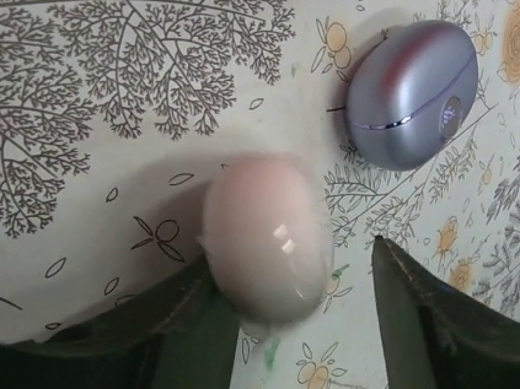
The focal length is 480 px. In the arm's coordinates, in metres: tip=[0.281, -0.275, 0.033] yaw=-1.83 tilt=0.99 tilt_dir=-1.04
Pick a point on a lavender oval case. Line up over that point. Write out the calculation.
Lavender oval case: at (411, 97)
Going straight down, the gripper lands at: (268, 233)
Offset right in the picture ≈ 0.040 m
Offset up in the picture ≈ 0.045 m
Picture right, in the arm's axes = (cos(yaw), sin(yaw)) = (cos(-1.83), sin(-1.83)) = (-0.256, -0.967)
Picture up, in the arm's axes = (-sin(yaw), cos(yaw)) = (0.967, -0.256)
Move = offset right · picture right + offset up · picture up = 0.040 · (-0.256, -0.967) + 0.045 · (0.967, -0.256) = (0.033, -0.050) m
Goal = tip + move = (0.281, -0.275) + (0.033, -0.050) = (0.314, -0.325) m
Length of the move = √(0.033² + (-0.050)²) = 0.060 m
Lined up already (within 0.02 m)? 0.060 ≥ 0.02, so no
